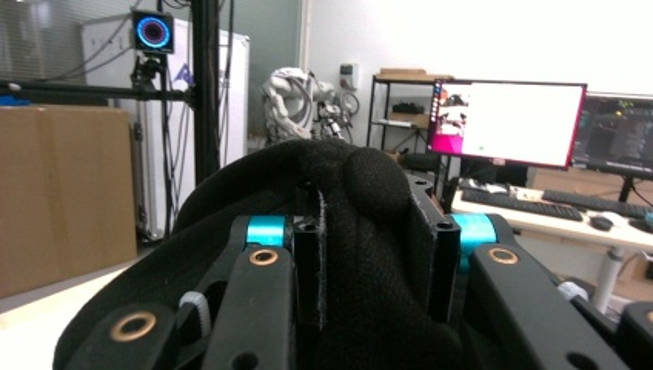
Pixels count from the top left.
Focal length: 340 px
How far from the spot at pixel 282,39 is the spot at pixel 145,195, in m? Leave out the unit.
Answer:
2.085
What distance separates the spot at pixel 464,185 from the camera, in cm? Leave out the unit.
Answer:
162.0
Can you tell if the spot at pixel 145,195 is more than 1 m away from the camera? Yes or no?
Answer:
yes
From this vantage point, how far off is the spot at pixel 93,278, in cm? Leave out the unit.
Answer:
168.4
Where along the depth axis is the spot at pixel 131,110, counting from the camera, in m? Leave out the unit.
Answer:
1.806
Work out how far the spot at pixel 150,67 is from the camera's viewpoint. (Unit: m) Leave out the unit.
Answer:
1.169
